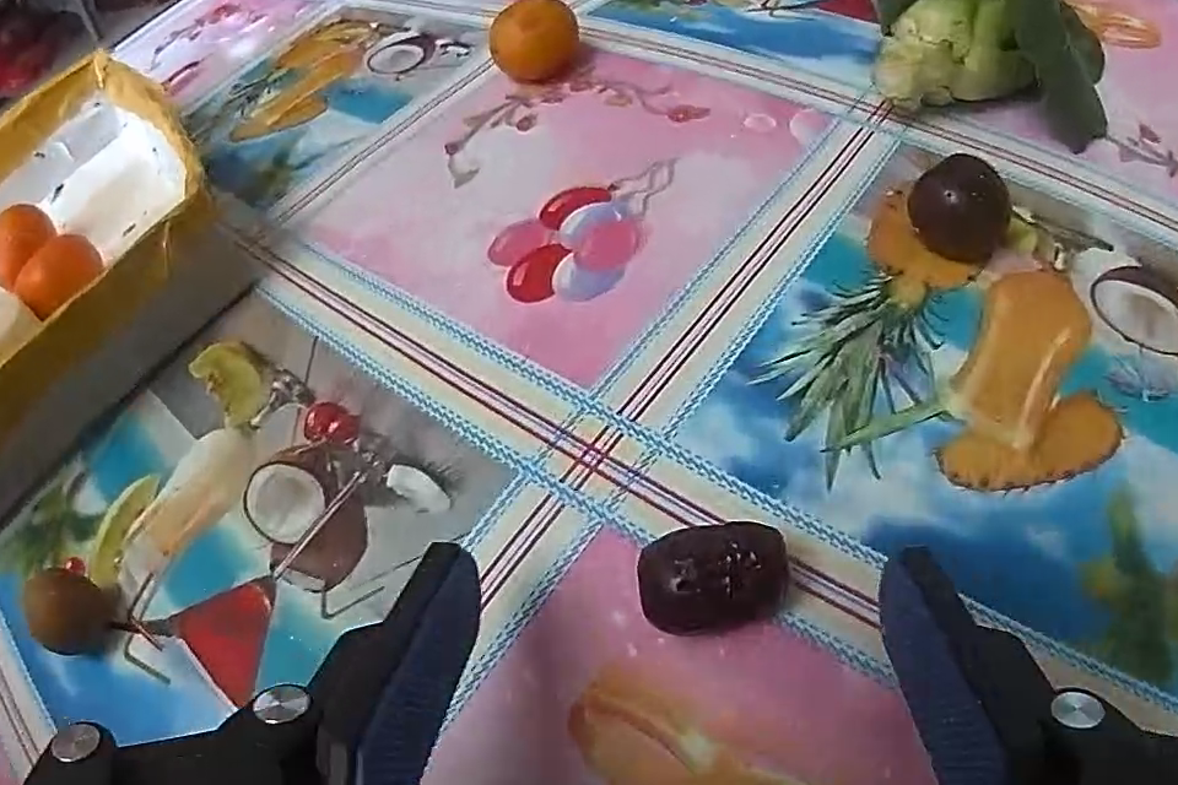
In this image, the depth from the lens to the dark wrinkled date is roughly twelve centimetres.
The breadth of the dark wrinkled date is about two centimetres.
